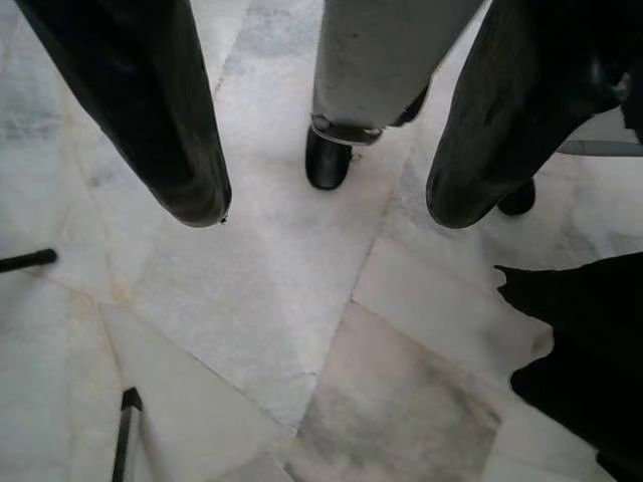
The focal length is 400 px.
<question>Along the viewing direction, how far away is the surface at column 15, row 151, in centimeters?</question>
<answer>About 60.6 centimetres</answer>
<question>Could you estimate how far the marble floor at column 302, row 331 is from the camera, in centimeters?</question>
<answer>About 61.8 centimetres</answer>
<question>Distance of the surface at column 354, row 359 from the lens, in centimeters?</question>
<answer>About 62.1 centimetres</answer>
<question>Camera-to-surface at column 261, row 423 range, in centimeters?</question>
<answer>About 61.3 centimetres</answer>
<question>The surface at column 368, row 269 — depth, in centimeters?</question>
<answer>About 62.2 centimetres</answer>
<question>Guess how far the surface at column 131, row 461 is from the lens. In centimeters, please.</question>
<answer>About 59.1 centimetres</answer>
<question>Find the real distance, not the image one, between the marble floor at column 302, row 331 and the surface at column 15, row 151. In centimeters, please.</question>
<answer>About 51.0 centimetres</answer>
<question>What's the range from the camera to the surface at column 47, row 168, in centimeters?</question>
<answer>About 60.8 centimetres</answer>
